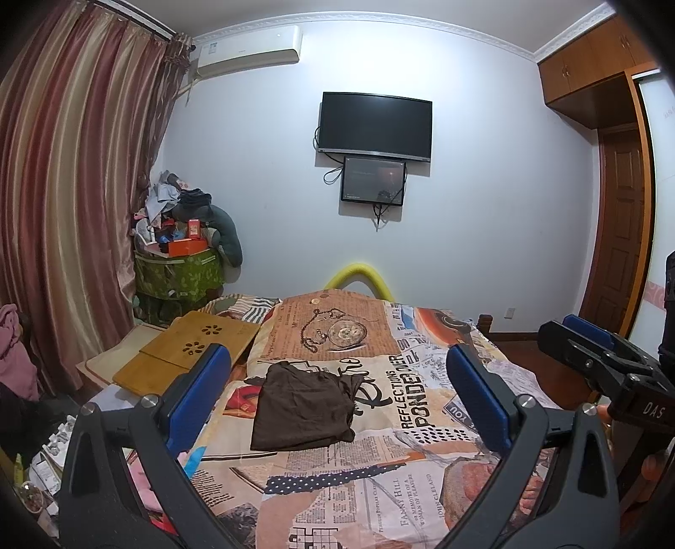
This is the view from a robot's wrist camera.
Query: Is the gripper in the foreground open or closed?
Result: The gripper is open.
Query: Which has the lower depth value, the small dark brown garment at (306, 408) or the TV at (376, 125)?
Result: the small dark brown garment
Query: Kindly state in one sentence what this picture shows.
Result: The picture shows a wide-angle view of a bedroom, with gripper jaws visible in the foreground.
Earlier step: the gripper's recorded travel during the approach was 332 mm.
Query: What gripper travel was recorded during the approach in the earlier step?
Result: 332 mm
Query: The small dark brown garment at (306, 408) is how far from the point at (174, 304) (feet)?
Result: 5.1ft
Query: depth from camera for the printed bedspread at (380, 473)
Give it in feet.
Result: 0.9ft
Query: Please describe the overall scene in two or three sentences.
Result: The image shows a room with pale walls, striped curtains on the left and wooden cabinetry on the right. A dark piece of fabric rests on a surface covered with a printed cloth, and dark screens are mounted on the far wall. Various items are piled near the curtains.
